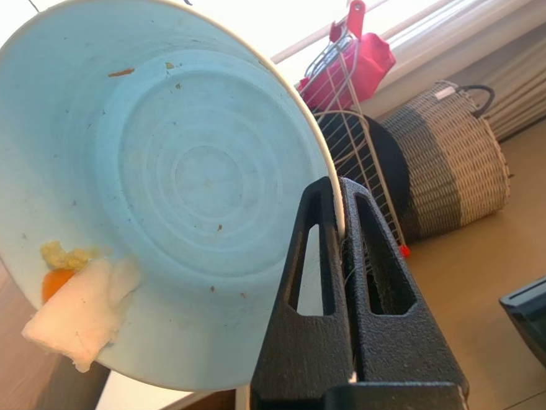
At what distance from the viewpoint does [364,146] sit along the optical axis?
3.301ft

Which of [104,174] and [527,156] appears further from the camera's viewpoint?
[527,156]

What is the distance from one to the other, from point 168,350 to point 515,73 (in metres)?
1.46

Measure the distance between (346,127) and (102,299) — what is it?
885 millimetres

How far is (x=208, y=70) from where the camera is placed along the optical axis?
15.3cm

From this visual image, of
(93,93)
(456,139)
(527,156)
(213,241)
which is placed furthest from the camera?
(527,156)

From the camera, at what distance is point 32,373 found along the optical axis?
797 mm

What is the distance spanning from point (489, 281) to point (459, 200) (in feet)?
0.75

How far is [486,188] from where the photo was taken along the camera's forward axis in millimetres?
1027

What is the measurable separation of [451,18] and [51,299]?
1436 millimetres

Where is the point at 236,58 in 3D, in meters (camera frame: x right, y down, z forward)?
(-0.013, -0.051, 0.140)

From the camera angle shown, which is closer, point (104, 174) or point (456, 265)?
point (104, 174)

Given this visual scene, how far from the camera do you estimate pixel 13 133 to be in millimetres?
154

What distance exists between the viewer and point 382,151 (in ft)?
3.31

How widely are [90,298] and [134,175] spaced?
55 millimetres

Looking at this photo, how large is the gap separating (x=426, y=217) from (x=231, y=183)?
1.01 metres

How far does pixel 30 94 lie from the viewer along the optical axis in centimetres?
14.7

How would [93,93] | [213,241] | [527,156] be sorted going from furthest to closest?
[527,156], [213,241], [93,93]

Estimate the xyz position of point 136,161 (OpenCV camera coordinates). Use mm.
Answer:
(-59, -19, 179)

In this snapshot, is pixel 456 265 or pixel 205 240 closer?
pixel 205 240

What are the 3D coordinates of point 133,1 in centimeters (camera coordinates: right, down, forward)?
(-4.0, -5.8, 11.7)

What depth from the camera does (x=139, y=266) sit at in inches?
7.44

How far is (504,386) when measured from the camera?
29.18 inches
